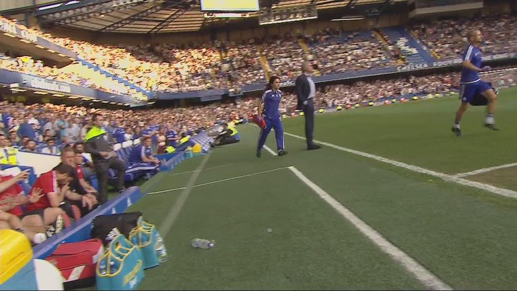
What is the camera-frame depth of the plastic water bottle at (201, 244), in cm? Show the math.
Opposite edges: (191, 242), (214, 245)
Actual size parallel to the image plane: about 20.2 cm
Size in pixels = sqrt((214 - 191)^2 + (245 - 242)^2) = 23 px
Focal length: about 390 px
Depth = focal length * actual size / size in pixels = 390 * 20.2 / 23 = 342.5 cm
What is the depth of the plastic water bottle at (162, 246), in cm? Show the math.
Opposite edges: (157, 234), (165, 261)
Actual size parallel to the image plane: about 23.1 cm
Size in pixels = sqrt((165 - 157)^2 + (261 - 234)^2) = 28 px
Depth = focal length * actual size / size in pixels = 390 * 23.1 / 28 = 321.8 cm
